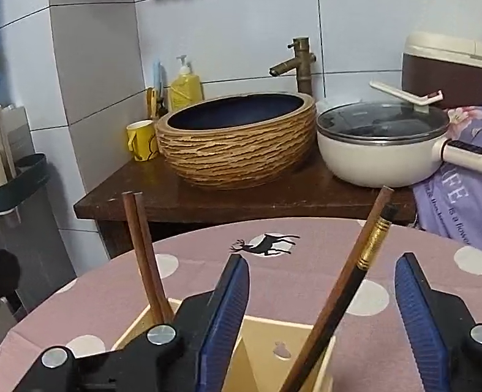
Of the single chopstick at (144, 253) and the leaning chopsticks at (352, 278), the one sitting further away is the single chopstick.
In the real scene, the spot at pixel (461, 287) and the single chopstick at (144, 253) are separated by 39.4 centimeters, point to point.
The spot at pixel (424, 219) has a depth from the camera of 64.3 centimeters.
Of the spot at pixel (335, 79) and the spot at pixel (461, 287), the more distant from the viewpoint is the spot at pixel (335, 79).
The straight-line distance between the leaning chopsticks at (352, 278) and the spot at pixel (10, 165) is 83.7 centimeters.
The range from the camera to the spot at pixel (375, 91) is 102.5 centimeters.
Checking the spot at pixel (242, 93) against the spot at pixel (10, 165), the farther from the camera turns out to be the spot at pixel (242, 93).
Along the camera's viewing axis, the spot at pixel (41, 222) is 98.2 centimeters out.
